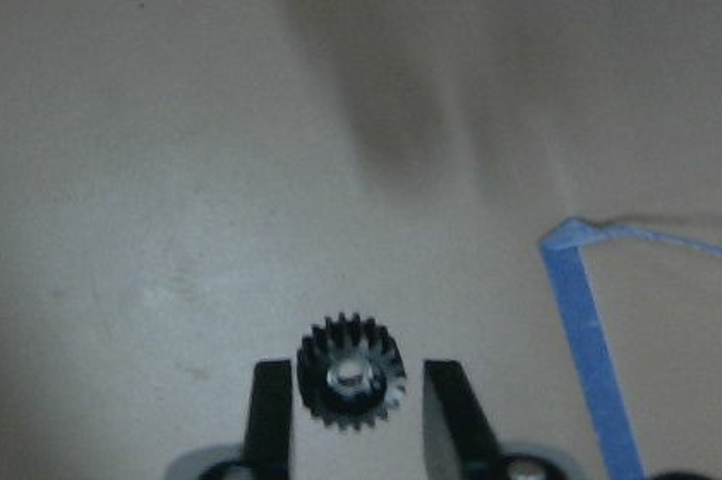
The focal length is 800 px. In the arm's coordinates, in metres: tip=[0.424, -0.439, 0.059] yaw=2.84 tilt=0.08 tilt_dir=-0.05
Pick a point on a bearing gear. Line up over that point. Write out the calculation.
Bearing gear: at (347, 367)
Going straight down, the gripper lands at: (358, 366)
Offset right in the image ≈ -0.002 m
Offset up in the image ≈ 0.000 m
Image right, in the arm's axes = (cos(yaw), sin(yaw)) = (cos(2.84), sin(2.84)) = (-0.955, 0.297)
Image up, in the arm's axes = (-sin(yaw), cos(yaw)) = (-0.297, -0.955)
Move = offset right × image right + offset up × image up = -0.002 × (-0.955, 0.297) + 0.000 × (-0.297, -0.955) = (0.002, -0.001) m
Goal = tip + move = (0.424, -0.439) + (0.002, -0.001) = (0.426, -0.440) m
Length of the move = √(0.002² + (-0.001)²) = 0.002 m
Lined up already (within 0.02 m)? 0.002 < 0.02, so yes
